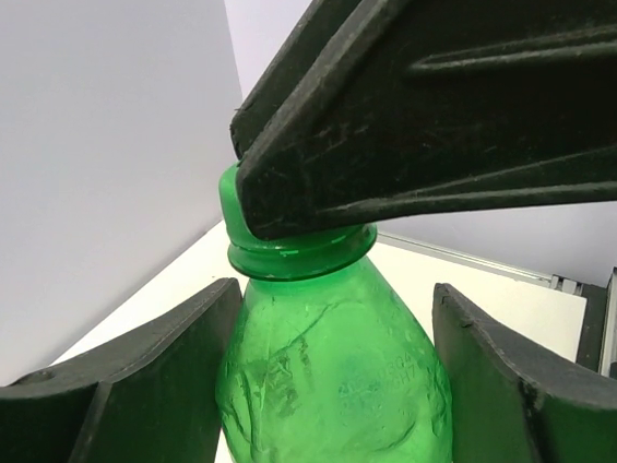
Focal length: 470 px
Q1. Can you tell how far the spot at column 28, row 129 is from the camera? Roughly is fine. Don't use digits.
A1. sixty-four centimetres

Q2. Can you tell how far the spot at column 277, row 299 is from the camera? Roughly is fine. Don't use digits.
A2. ten centimetres

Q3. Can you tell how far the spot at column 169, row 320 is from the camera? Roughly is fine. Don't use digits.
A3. eleven centimetres

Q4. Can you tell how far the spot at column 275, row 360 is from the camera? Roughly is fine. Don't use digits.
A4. ten centimetres

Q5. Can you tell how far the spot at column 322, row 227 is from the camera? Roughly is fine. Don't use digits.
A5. eight centimetres

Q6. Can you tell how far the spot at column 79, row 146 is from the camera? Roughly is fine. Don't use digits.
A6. seventy centimetres

